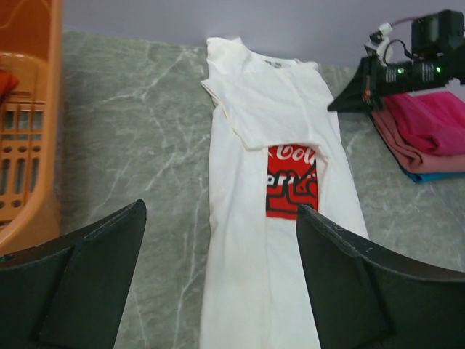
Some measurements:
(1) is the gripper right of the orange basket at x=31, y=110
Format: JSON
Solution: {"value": true}
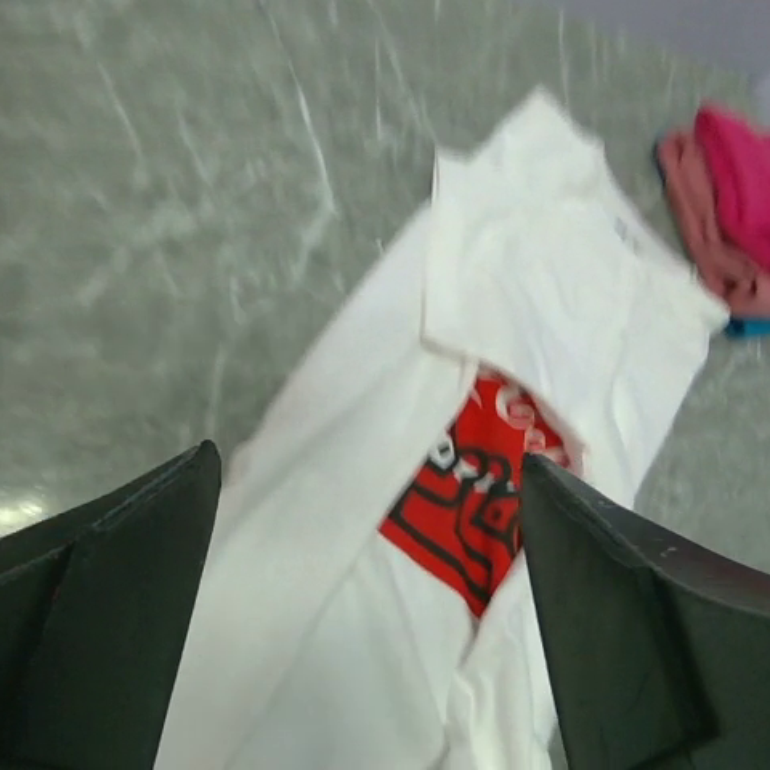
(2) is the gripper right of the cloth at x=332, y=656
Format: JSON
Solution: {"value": true}
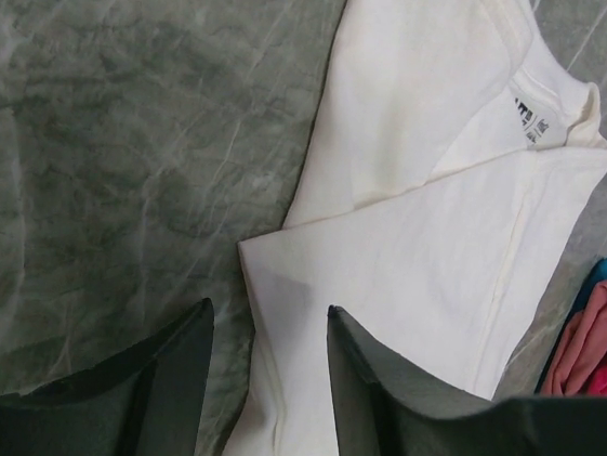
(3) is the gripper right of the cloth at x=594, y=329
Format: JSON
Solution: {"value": false}
